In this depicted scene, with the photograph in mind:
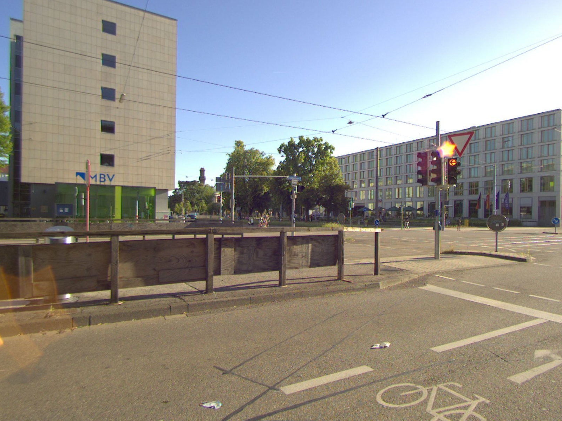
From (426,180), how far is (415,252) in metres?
3.11

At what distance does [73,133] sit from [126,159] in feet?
17.4

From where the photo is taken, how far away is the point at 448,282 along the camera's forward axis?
7525 millimetres

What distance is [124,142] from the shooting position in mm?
36566

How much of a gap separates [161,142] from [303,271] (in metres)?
34.5

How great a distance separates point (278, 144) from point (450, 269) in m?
59.3

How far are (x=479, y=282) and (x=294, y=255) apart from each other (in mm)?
4201

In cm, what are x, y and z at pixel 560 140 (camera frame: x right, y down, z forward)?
(5706, -1377, 7082)

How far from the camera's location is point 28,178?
32365mm

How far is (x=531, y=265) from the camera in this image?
401 inches

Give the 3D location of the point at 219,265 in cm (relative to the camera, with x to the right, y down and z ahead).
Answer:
(-105, 89, 587)

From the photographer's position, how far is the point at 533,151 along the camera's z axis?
73306 mm

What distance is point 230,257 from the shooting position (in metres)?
5.98

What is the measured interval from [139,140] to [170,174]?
4651mm

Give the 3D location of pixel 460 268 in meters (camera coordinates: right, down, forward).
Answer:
(4.82, 1.49, 9.27)

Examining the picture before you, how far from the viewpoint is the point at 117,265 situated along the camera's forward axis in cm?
509

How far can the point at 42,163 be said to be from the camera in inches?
1296

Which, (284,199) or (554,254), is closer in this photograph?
(554,254)

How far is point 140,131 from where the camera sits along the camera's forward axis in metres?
37.4

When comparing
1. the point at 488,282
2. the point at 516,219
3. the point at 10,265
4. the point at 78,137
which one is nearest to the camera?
the point at 10,265

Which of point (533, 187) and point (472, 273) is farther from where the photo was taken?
point (533, 187)

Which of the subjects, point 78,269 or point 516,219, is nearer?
point 78,269

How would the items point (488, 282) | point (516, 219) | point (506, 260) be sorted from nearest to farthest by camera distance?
point (488, 282) → point (506, 260) → point (516, 219)
